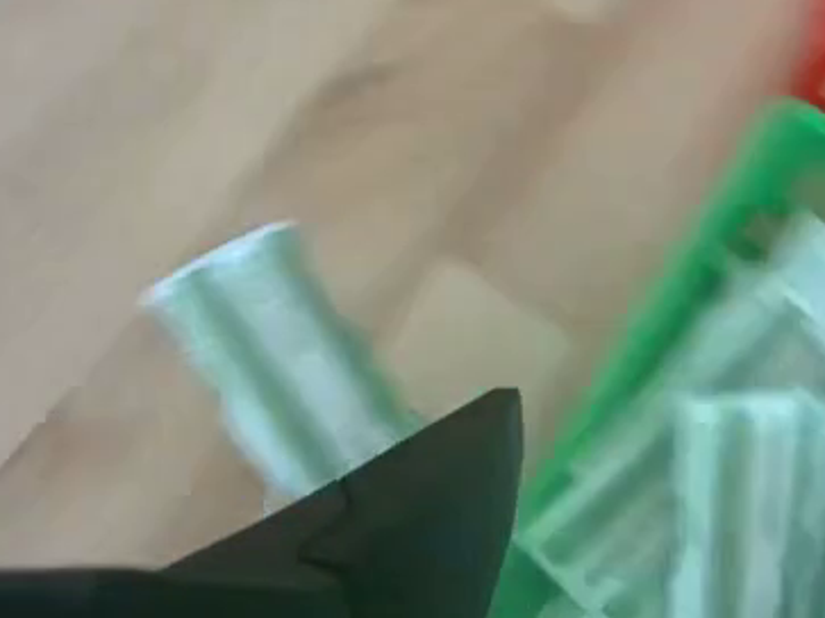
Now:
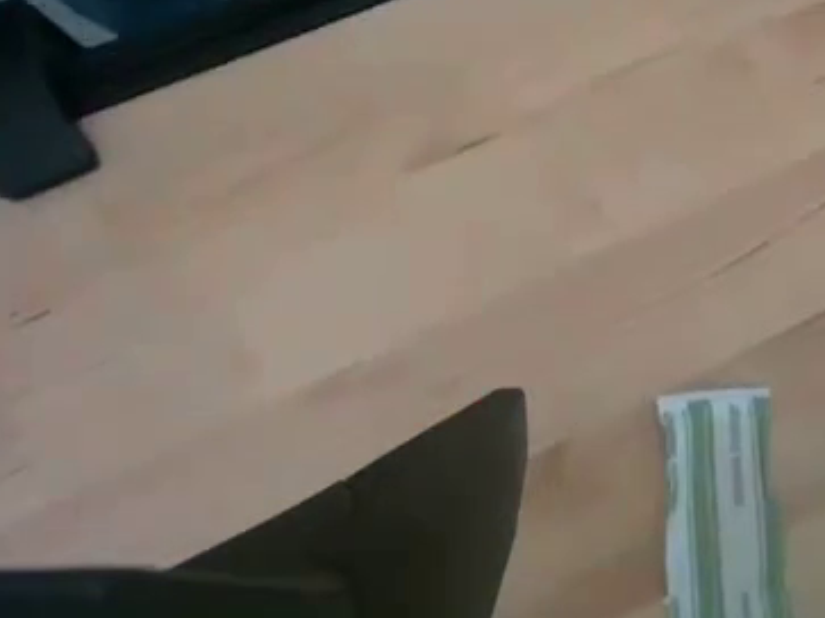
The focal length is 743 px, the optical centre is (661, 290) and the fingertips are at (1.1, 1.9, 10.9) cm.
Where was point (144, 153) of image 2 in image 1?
out of view
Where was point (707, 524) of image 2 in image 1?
[277, 389]
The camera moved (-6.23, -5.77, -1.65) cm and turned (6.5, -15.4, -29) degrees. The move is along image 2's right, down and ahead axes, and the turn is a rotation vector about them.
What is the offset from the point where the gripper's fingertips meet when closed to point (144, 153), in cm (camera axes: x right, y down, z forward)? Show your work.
In image 1: out of view, so can't triangulate
Depth ≈ 21.7 cm
Right of the camera ≈ -15.3 cm
Down from the camera ≈ -4.1 cm
From the fingertips = (right, down, depth) - fingertips = (-15.3, -4.1, 21.7) - (1.1, 1.9, 10.9) = (-16.4, -6.0, 10.8) cm
Is that point where the fingertips would close? no
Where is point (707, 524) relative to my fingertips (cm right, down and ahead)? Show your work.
In image 1: (277, 389)
Lens distortion: small
With the camera's turn undone = (277, 389) rotated by (-6.5, 15.4, 29) degrees = (476, 324)
Shift in x = 476 - 707 = -231 px
Pixels from centre = 476 - 661 = -185 px
Depth = (focal length · move right - pixels from centre · move ahead) / shift = (743 · (-6.23) - (-185) · (-1.65)) / (-231) = (-4628.89 - 305.25) / (-231) = -4934.14 / (-231) = 21.4 cm
Right of the camera = (x - centre x) · depth / focal length = (707 - 661) · 21.4 / 743 = 1.3 cm
Down from the camera = (y - centre y) · depth / focal length = (524 - 290) · 21.4 / 743 = 6.7 cm
From the fingertips = (right, down, depth) - fingertips = (1.3, 6.7, 21.4) - (1.1, 1.9, 10.9) = (0.2, 4.8, 10.5) cm
Is that point where the fingertips would close? no
